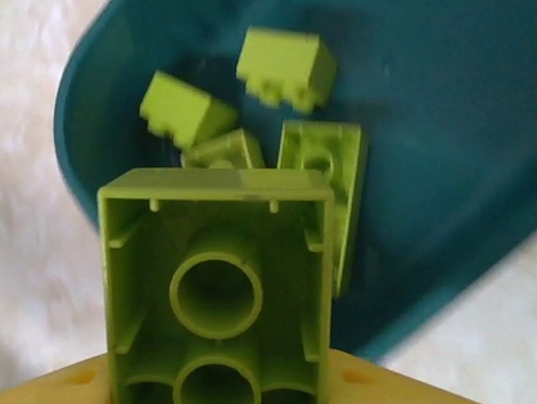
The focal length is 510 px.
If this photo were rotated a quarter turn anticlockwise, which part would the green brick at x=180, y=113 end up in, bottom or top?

bottom

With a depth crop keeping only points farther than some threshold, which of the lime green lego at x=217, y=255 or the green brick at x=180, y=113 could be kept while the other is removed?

the green brick

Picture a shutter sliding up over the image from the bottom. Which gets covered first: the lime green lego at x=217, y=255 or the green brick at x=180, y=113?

the lime green lego

